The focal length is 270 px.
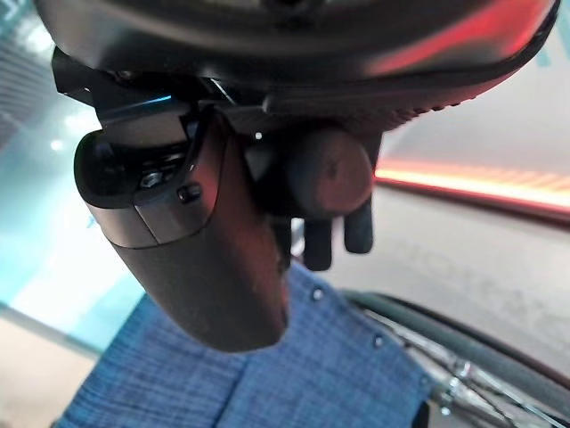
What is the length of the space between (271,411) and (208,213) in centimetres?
24.3

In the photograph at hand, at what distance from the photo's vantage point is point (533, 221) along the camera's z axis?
69.7cm

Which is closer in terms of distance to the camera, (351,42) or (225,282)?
(351,42)

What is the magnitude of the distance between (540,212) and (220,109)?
0.932 meters

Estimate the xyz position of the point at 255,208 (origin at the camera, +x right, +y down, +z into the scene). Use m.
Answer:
(-0.008, -0.004, 0.070)

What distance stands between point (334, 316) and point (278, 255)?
0.221 m

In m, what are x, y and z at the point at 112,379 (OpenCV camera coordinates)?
(-0.106, 0.097, 0.165)

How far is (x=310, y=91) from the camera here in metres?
0.050

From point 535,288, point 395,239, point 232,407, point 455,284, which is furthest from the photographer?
point 395,239

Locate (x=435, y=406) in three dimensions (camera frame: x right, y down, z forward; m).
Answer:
(0.199, 0.241, 0.351)

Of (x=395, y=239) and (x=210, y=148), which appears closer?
(x=210, y=148)

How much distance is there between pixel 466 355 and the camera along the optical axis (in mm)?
291

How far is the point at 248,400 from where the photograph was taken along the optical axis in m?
0.222

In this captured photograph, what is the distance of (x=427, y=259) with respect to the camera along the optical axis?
2.839ft

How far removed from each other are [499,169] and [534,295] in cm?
35.2

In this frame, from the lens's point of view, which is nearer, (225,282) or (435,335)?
(225,282)

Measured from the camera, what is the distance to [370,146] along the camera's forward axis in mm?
78

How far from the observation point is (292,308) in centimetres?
25.2

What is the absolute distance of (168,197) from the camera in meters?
0.051

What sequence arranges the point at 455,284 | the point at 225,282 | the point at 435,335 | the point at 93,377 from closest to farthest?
the point at 225,282 < the point at 93,377 < the point at 435,335 < the point at 455,284

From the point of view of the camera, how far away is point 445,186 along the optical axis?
38.35 inches

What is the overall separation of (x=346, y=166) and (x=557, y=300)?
0.783 m
